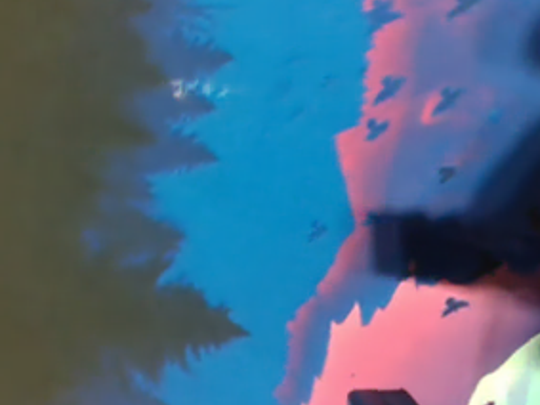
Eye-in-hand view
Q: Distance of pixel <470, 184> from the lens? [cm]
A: ~41.6 cm
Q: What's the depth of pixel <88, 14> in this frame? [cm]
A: ~41.7 cm
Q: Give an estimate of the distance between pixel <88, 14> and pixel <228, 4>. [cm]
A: ~6.8 cm
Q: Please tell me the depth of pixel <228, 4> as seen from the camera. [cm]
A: ~41.2 cm
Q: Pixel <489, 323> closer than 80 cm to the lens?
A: yes
